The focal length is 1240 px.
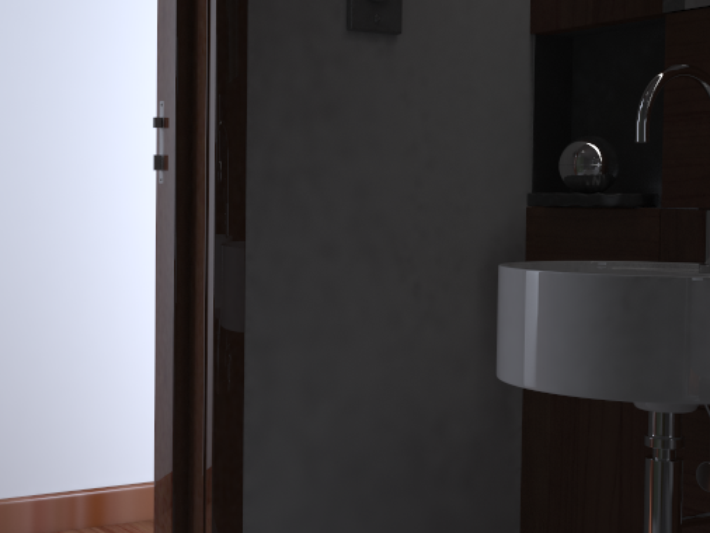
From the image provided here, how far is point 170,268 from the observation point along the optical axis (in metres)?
2.03

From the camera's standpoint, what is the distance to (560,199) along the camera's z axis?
215 centimetres

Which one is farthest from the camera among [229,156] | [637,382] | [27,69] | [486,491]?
[27,69]

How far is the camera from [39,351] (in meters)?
3.47

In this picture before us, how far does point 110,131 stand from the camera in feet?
11.7

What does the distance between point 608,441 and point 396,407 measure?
0.37 metres

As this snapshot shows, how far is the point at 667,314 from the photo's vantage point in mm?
1662

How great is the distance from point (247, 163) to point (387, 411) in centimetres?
52

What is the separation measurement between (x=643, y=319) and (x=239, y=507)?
29.3 inches

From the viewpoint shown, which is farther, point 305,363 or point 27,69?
point 27,69

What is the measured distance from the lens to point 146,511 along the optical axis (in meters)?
3.66

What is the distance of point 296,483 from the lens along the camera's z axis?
2.10 metres

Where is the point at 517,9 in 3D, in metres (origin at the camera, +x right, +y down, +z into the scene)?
(0.30, -0.47, 2.33)

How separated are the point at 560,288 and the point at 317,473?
2.02ft

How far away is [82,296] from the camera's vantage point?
11.6ft

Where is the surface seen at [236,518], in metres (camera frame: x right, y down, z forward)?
(-0.19, 0.41, 2.03)

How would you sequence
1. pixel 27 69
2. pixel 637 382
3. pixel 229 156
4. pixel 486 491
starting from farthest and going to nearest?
pixel 27 69 → pixel 486 491 → pixel 229 156 → pixel 637 382

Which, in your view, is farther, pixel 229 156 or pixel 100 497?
pixel 100 497

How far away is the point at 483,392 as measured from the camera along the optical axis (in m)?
2.33

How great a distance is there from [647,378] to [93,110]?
7.40ft

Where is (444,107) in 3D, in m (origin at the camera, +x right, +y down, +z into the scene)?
(0.16, -0.28, 2.24)

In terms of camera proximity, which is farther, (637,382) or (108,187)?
(108,187)

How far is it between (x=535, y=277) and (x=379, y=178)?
49 cm
